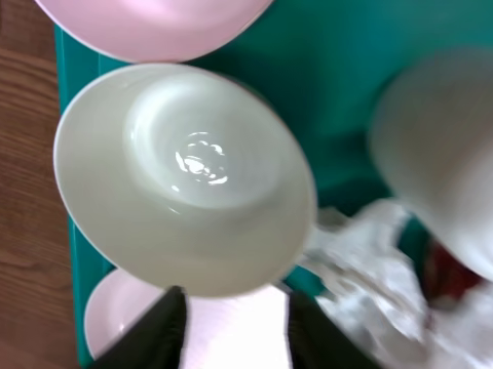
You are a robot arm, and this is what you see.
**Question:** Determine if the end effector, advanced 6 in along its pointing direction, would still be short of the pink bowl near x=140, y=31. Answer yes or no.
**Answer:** No

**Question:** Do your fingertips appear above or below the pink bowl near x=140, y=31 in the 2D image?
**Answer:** Below

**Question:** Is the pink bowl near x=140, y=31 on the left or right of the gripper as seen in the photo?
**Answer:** left

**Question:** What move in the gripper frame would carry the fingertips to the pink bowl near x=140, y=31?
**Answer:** 1.8 in to the left; 2.7 in up; 3.9 in forward

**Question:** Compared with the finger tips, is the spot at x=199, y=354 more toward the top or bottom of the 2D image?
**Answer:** Bottom

